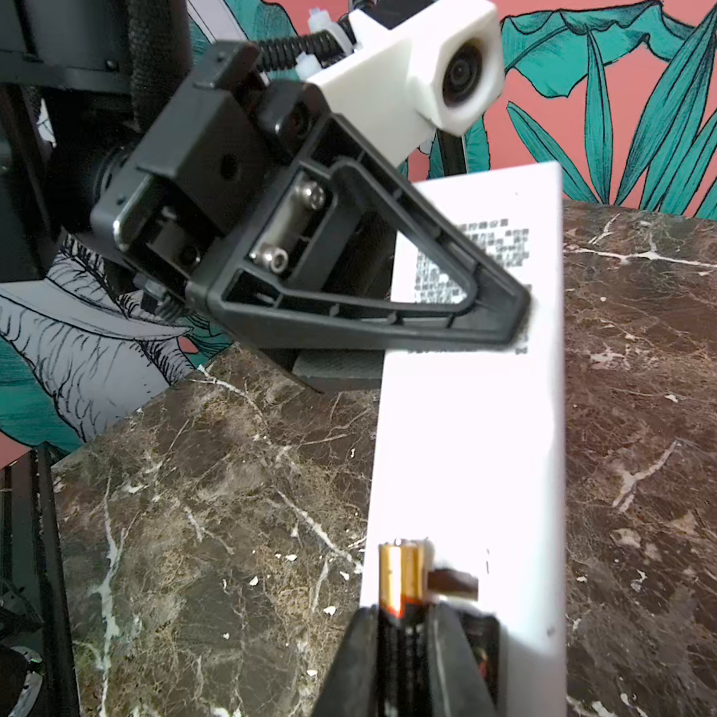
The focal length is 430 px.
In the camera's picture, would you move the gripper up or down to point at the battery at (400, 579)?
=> up
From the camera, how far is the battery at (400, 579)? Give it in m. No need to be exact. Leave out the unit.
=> 0.09
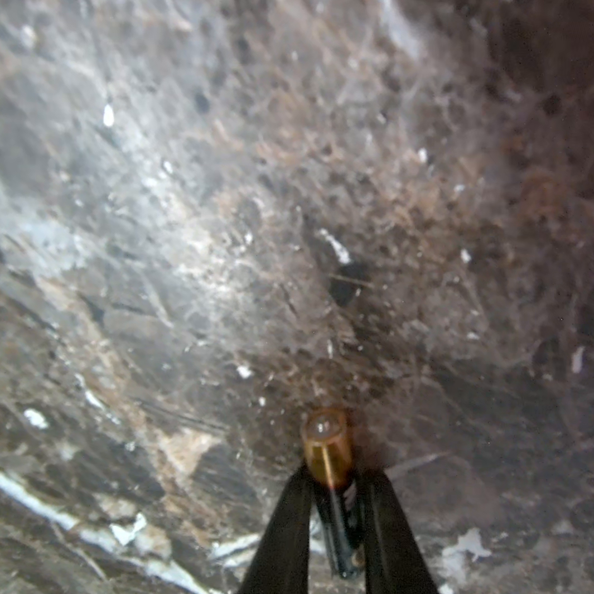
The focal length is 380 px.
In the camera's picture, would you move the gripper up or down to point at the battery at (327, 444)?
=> up
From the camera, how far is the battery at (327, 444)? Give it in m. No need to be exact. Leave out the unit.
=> 0.08
